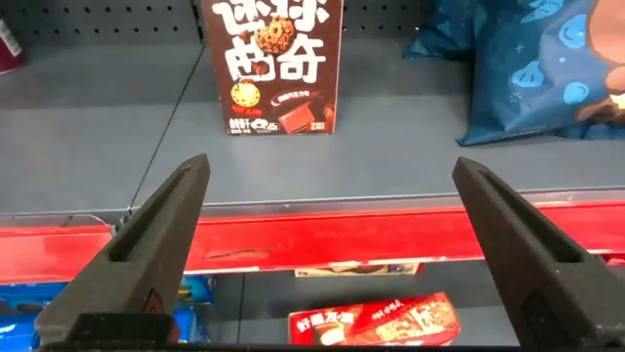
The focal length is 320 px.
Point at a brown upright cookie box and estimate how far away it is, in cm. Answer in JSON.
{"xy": [273, 59], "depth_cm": 22.1}
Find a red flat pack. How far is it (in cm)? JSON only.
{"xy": [371, 318], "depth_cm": 46.4}
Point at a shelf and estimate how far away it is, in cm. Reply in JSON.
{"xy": [322, 240], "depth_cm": 21.0}
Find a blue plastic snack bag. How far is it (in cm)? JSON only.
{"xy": [547, 67], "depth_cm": 22.0}
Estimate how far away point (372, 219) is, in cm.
20.7
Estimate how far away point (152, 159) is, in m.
0.244
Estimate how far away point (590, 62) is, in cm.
21.3
